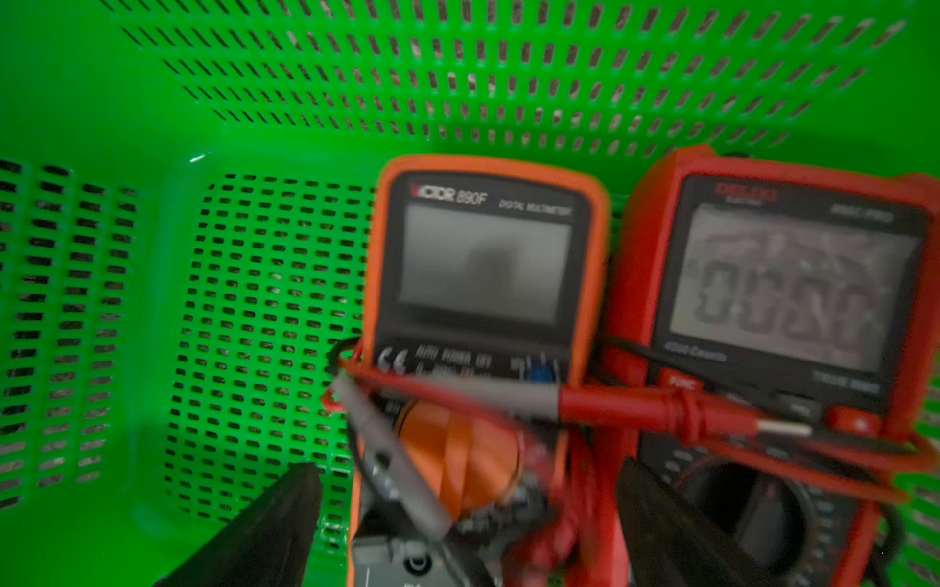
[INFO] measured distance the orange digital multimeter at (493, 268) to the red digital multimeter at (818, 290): 9.2 centimetres
